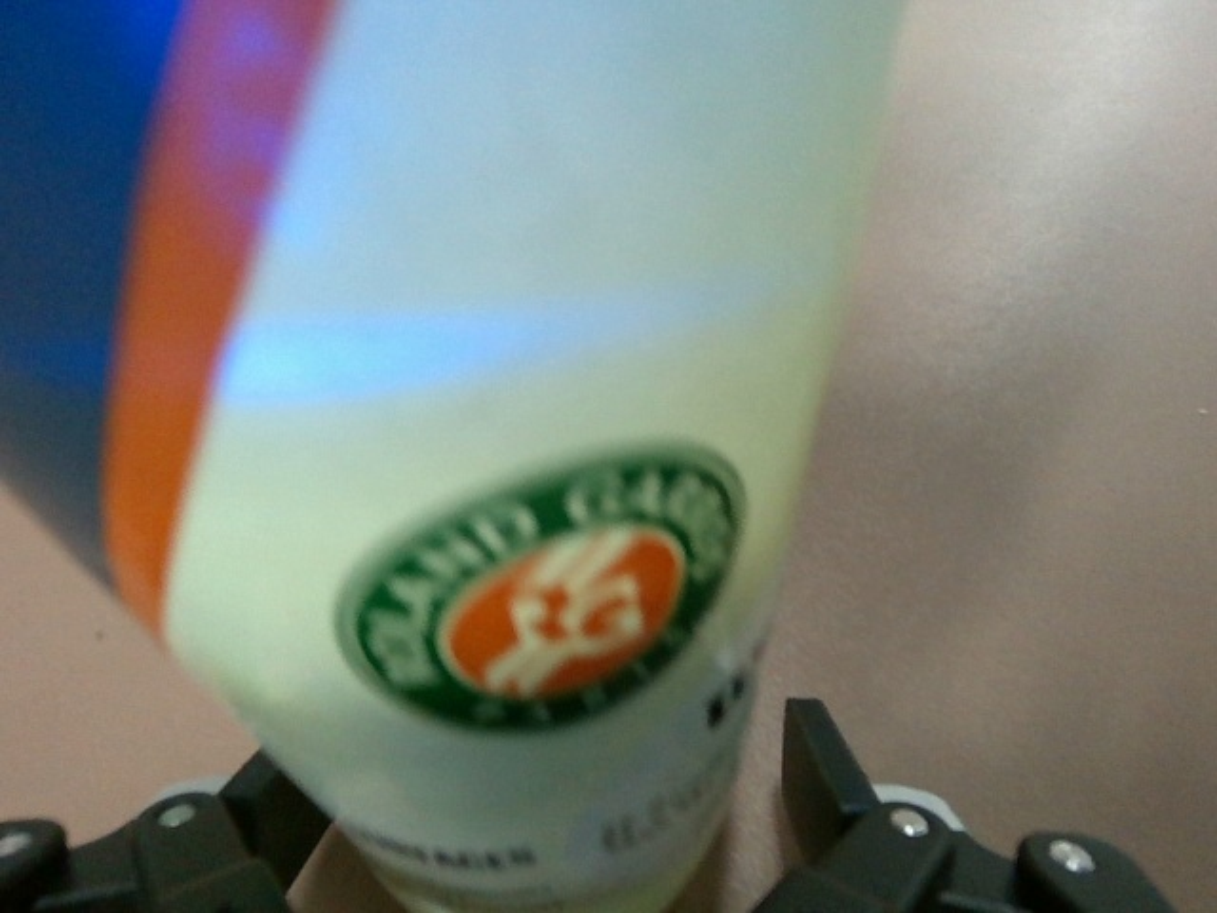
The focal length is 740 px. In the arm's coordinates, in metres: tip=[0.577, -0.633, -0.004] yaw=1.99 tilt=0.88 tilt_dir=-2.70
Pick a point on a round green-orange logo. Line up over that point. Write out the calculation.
Round green-orange logo: pixel (529, 607)
Going straight down, the gripper lands at: (568, 743)
Error right in the image ≈ 0.005 m, ignoring height (the point only appears left of the landing spot because of the viewpoint)
Error up in the image ≈ -0.031 m, ignoring height (the point only appears above the landing spot because of the viewpoint)
Image right, in the arm's axes = (cos(yaw), sin(yaw)) = (cos(1.99), sin(1.99)) = (-0.407, 0.913)
Image up, in the arm's axes = (-sin(yaw), cos(yaw)) = (-0.913, -0.407)
Move = error right * image right + error up * image up = 0.005 * (-0.407, 0.913) + (-0.031) * (-0.913, -0.407) = (0.026, 0.017) m
Target = tip + move = (0.577, -0.633) + (0.026, 0.017) = (0.603, -0.616) m
Distance to move = sqrt(0.026^2 + 0.017^2) = 0.031 m
Lined up already (within 0.02 m)? 0.031 >= 0.02, so no
